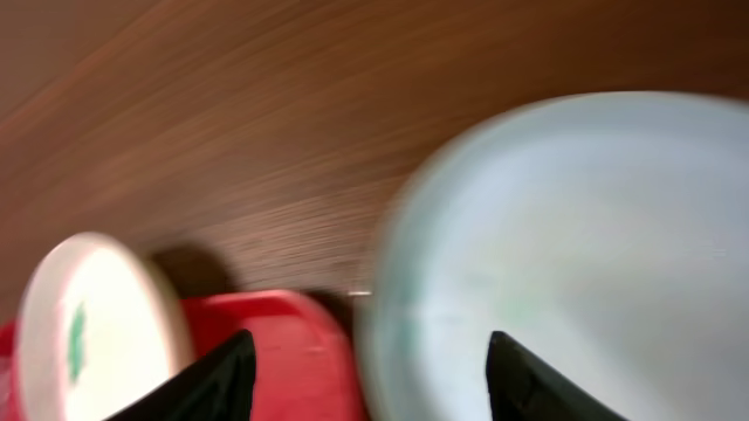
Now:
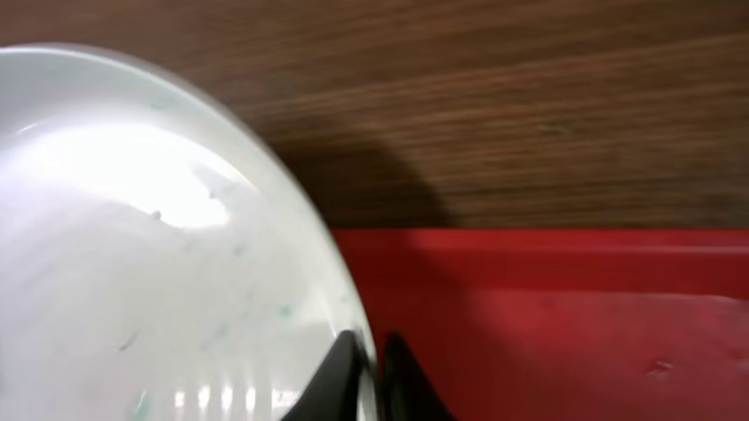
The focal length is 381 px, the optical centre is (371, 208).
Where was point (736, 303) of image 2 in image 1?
[284, 314]
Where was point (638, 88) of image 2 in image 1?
[265, 223]
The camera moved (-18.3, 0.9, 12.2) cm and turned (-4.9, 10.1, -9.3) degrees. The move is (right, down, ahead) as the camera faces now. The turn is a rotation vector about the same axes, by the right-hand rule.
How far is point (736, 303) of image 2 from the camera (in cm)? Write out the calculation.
Same point in image 1: (284, 314)
Lens distortion: small
Corrected for the turn = (284, 314) rotated by (4.9, -10.1, 9.3) degrees = (198, 264)
Disparity in x = 198 - 736 = -538 px
Pixels from centre = 198 - 371 = -173 px
Depth = (focal length * move right - pixels from centre * move ahead) / disparity = (381 * (-18.3) - (-173) * 12.2) / (-538) = (-6972.3 - (-2110.6)) / (-538) = -4861.7 / (-538) = 9.0 cm
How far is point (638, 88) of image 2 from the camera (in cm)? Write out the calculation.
Same point in image 1: (265, 223)
Lens distortion: small
Corrected for the turn = (265, 223) rotated by (4.9, -10.1, 9.3) degrees = (190, 166)
Disparity in x = 190 - 638 = -448 px
Pixels from centre = 190 - 371 = -181 px
Depth = (focal length * move right - pixels from centre * move ahead) / disparity = (381 * (-18.3) - (-181) * 12.2) / (-448) = (-6972.3 - (-2208.2)) / (-448) = -4764.1 / (-448) = 10.6 cm
